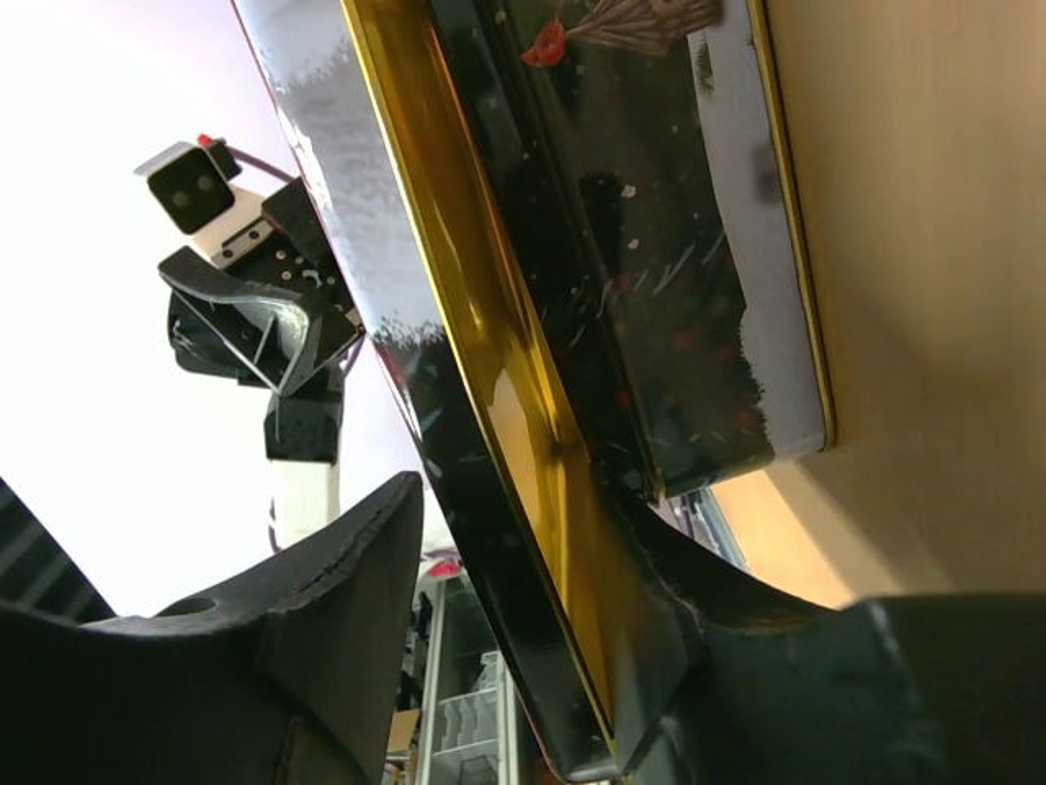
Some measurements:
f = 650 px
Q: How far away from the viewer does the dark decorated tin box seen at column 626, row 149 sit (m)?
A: It's 0.140 metres away.
